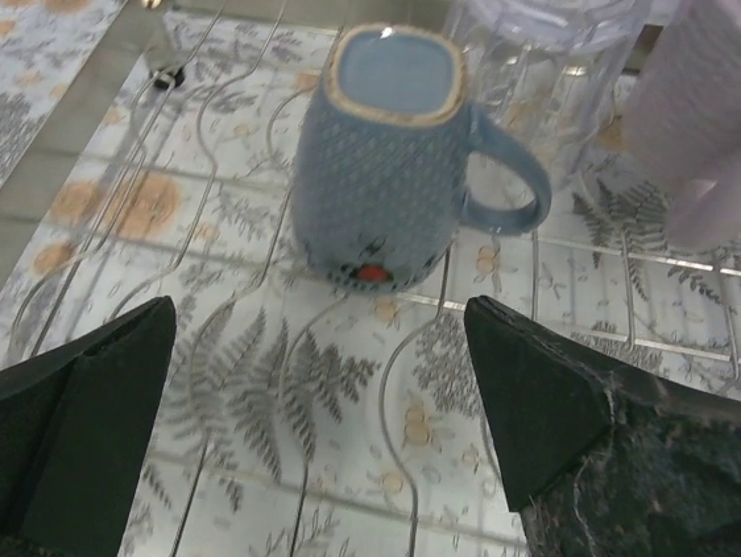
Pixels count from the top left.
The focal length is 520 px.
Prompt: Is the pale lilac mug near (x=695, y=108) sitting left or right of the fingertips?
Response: right

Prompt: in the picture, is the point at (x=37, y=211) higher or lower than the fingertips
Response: higher

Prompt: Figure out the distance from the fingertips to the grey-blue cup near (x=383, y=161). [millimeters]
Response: around 47 mm

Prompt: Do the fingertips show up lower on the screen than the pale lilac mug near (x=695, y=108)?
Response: yes

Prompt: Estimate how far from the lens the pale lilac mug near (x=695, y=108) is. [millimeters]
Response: around 197 mm

